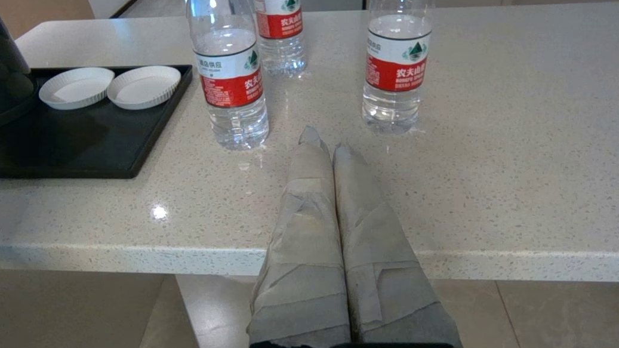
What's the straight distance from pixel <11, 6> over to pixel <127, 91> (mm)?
1820
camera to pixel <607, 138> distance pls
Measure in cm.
43.4
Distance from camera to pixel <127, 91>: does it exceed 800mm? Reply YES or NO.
NO.
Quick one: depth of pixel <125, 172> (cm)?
40.1
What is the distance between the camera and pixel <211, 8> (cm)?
34.6
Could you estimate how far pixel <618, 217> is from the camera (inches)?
14.1
